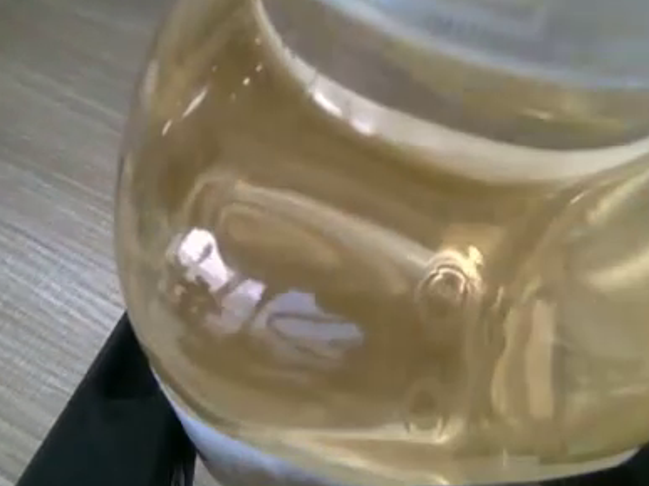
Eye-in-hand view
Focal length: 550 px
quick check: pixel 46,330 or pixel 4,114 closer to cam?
pixel 46,330
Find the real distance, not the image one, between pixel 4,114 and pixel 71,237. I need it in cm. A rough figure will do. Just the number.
8
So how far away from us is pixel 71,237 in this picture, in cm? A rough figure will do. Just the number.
21
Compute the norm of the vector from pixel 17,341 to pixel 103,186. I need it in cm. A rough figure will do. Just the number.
7
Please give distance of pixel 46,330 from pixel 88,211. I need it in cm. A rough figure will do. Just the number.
5
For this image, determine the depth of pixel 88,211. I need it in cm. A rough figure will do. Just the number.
21
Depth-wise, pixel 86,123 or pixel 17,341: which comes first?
pixel 17,341
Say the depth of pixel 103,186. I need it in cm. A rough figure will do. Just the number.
22
